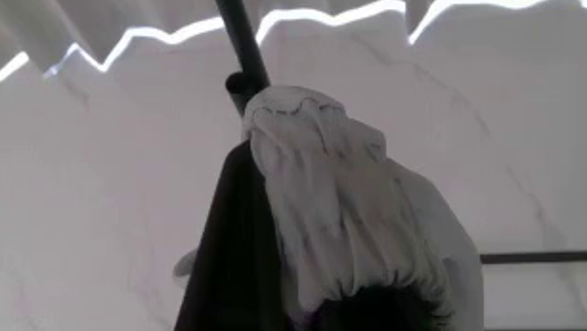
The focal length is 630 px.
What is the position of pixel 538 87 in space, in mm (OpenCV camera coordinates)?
(514, -166, 1381)

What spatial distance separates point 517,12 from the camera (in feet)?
4.83

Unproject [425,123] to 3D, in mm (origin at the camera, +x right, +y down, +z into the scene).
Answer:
(282, -91, 1390)

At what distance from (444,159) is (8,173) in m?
1.06

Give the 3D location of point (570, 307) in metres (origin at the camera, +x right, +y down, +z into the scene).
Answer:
(0.491, 0.253, 1.162)

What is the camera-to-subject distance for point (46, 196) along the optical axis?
1484 mm

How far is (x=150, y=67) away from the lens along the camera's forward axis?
1590mm

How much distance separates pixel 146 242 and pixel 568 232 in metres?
0.86

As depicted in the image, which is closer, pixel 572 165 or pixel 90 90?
pixel 572 165

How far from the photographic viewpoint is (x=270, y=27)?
1574 mm

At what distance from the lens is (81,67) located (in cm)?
163.4

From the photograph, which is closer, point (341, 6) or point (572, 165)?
point (572, 165)

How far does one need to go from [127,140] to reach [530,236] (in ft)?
3.03

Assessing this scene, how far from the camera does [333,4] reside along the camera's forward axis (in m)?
1.51

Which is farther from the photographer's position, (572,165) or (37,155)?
(37,155)

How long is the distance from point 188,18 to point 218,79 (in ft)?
0.63

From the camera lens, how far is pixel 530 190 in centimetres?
128.1

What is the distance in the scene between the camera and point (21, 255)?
4.681ft

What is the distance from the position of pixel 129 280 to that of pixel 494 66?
93.6 centimetres

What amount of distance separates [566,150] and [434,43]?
374 millimetres

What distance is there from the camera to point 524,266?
3.965ft
